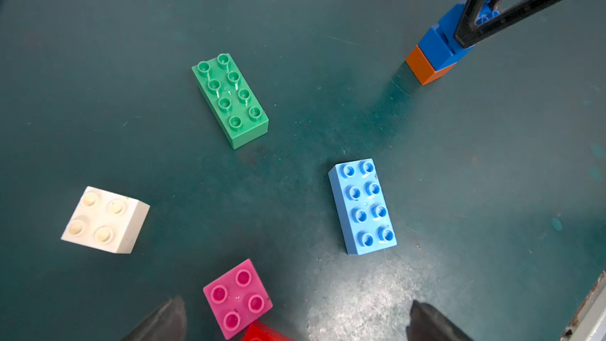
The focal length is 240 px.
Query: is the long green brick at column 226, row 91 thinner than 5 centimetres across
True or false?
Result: true
